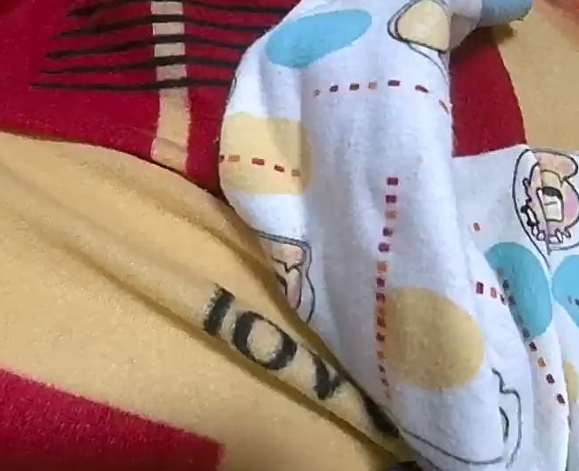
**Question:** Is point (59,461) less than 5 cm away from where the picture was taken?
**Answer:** No

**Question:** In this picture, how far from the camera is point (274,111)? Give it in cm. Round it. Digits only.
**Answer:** 14

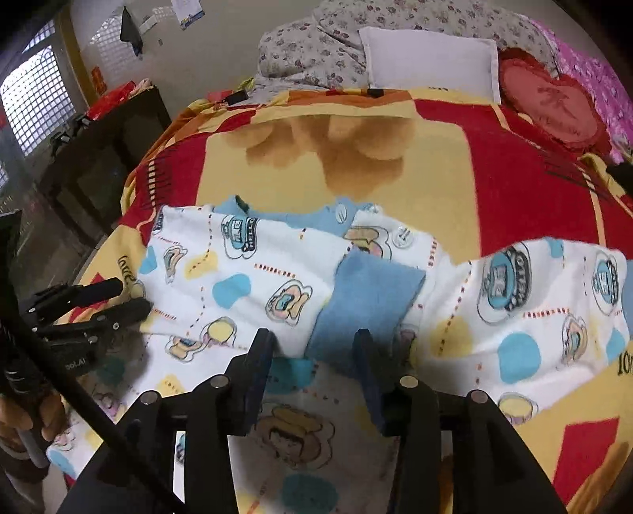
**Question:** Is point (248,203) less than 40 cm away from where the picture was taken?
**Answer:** Yes

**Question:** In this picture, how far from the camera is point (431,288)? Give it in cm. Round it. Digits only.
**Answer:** 12

